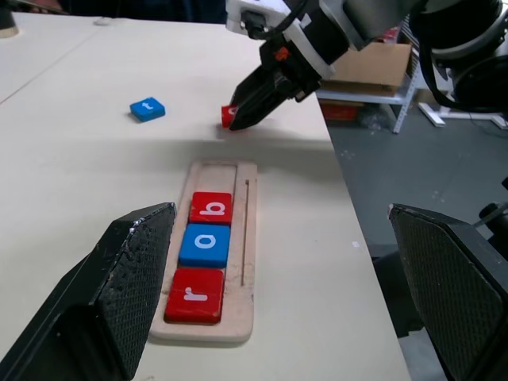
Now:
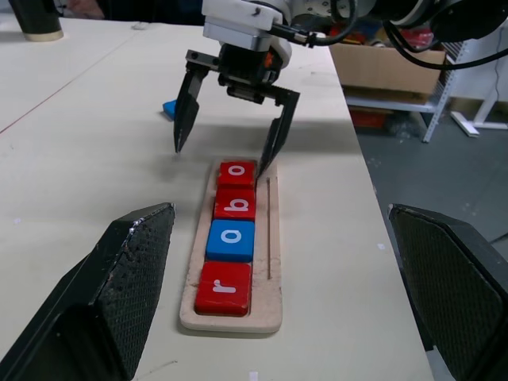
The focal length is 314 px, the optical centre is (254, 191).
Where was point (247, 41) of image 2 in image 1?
moved
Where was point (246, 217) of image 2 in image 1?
[222, 221]
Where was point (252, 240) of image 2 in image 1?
[227, 245]
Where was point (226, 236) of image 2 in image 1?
[200, 241]
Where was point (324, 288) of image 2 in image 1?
[300, 290]
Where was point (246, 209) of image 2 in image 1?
[222, 212]
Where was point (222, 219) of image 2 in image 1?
[197, 223]
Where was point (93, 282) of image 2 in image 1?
on the gripper
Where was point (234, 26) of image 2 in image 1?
moved
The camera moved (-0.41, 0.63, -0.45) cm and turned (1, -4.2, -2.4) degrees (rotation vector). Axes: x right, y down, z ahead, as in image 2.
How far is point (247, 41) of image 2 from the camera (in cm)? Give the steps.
Match in image 1: it moved, so can't triangulate
Depth ≈ 21.6 cm
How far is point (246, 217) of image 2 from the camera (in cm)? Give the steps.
Match in image 1: (222, 221)
Lens distortion: small
With the camera's turn undone = (222, 221) rotated by (-1, 4.2, 2.4) degrees = (244, 225)
Disparity in y = 225 − 217 = 8 px, too small to triangulate
Depth ≈ 24.3 cm
